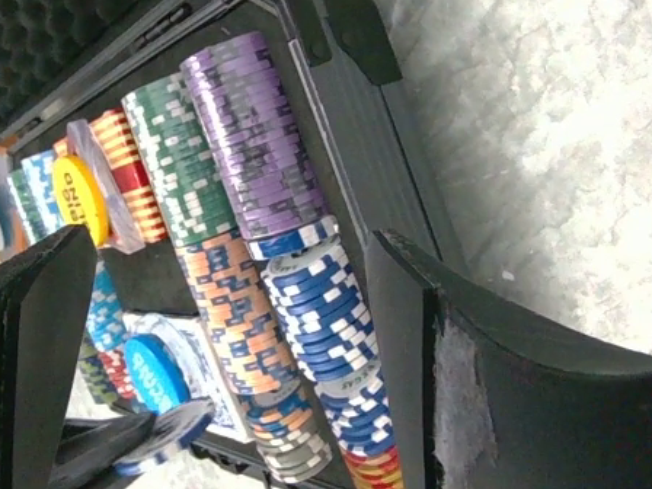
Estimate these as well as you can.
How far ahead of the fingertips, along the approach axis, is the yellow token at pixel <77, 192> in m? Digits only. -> 0.107
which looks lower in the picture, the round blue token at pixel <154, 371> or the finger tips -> the round blue token at pixel <154, 371>
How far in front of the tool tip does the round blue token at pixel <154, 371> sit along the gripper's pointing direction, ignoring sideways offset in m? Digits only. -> 0.040
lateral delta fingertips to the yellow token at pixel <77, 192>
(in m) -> left: 0.083
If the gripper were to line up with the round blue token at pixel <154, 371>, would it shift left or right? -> left
